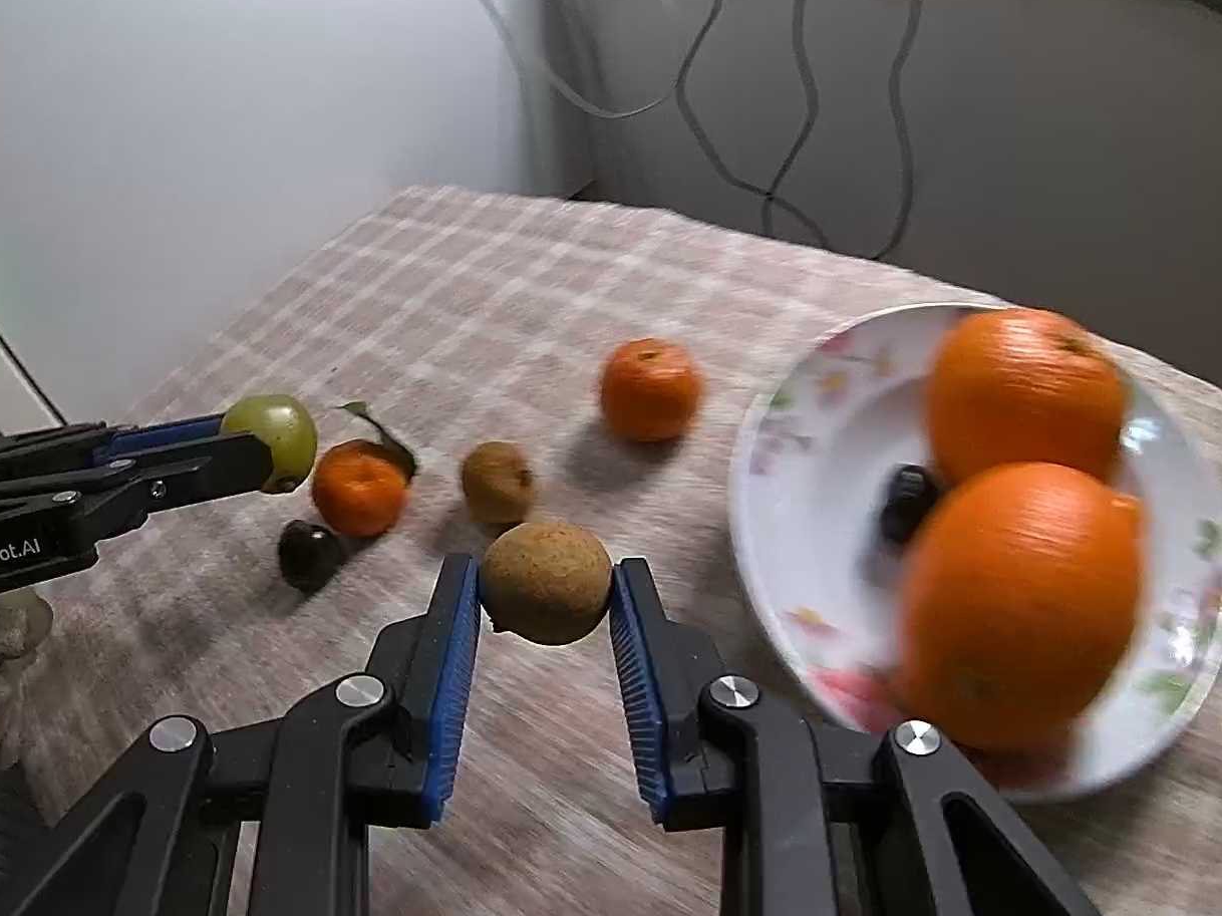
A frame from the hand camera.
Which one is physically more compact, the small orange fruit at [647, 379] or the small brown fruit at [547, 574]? the small brown fruit
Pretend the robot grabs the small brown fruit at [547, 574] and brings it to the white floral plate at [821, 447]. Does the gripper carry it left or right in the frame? right
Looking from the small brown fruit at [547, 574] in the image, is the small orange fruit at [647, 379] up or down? up
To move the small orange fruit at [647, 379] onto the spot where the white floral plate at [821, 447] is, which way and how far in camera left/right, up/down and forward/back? right by 2.1 inches; down by 0.9 inches; back by 1.1 inches
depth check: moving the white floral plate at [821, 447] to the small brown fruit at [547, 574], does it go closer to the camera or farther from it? closer
